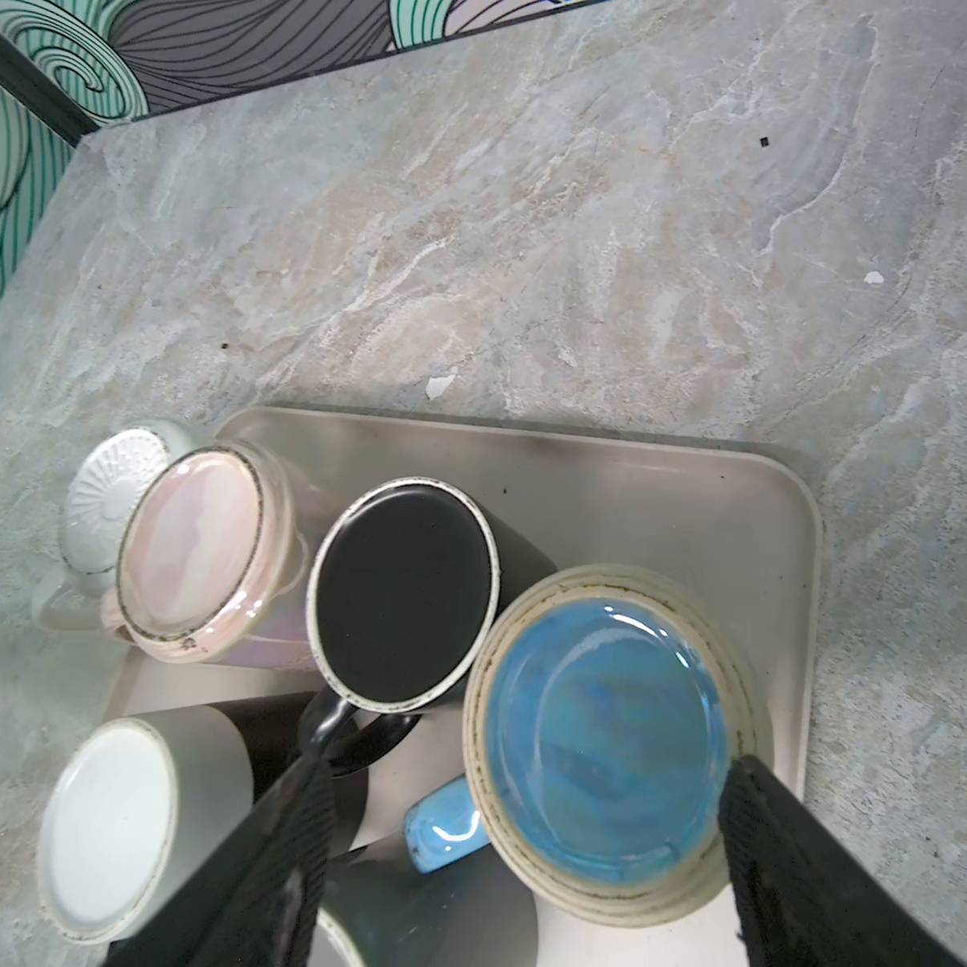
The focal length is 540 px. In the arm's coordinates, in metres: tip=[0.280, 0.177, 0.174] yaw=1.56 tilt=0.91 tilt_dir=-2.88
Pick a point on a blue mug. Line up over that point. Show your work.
Blue mug: at (611, 699)
Going straight down, the gripper lands at: (585, 767)
Gap right in the image ≈ 0.008 m
Gap up in the image ≈ 0.016 m
Image right, in the arm's axes = (cos(yaw), sin(yaw)) = (cos(1.56), sin(1.56)) = (0.011, 1.000)
Image up, in the arm's axes = (-sin(yaw), cos(yaw)) = (-1.000, 0.011)
Move = gap right · image right + gap up · image up = 0.008 · (0.011, 1.000) + 0.016 · (-1.000, 0.011) = (-0.016, 0.008) m
New position = tip + move = (0.280, 0.177) + (-0.016, 0.008) = (0.264, 0.185) m
Length of the move = √((-0.016)² + 0.008²) = 0.018 m
Lined up already (within 0.02 m)? 0.018 < 0.02, so yes
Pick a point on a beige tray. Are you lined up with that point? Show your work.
Beige tray: at (703, 515)
Going straight down, the gripper lands at: (585, 767)
Gap right in the image ≈ 0.039 m
Gap up in the image ≈ 0.099 m
Image right, in the arm's axes = (cos(yaw), sin(yaw)) = (cos(1.56), sin(1.56)) = (0.011, 1.000)
Image up, in the arm's axes = (-sin(yaw), cos(yaw)) = (-1.000, 0.011)
Move = gap right · image right + gap up · image up = 0.039 · (0.011, 1.000) + 0.099 · (-1.000, 0.011) = (-0.099, 0.040) m
New position = tip + move = (0.280, 0.177) + (-0.099, 0.040) = (0.181, 0.217) m
Length of the move = √((-0.099)² + 0.040²) = 0.107 m
Lined up (within 0.02 m)? 0.107 ≥ 0.02, so no
